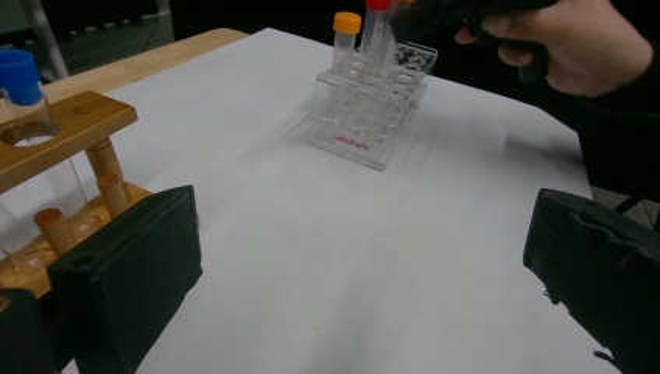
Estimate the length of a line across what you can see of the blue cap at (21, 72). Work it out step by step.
Real size ~ 2.3 cm
Edges: (21, 50), (21, 105)
Size in pixels = 105 - 50 = 55 px
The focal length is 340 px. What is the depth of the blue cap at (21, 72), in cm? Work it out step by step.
Distance = focal length * real size / size in pixels = 340 * 2.3 / 55 = 14.2 cm
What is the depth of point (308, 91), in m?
0.428
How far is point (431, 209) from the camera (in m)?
0.289
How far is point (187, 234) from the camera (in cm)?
8.2
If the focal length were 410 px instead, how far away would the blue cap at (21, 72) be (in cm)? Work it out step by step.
Distance = focal length * real size / size in pixels = 410 * 2.3 / 55 = 17.1 cm
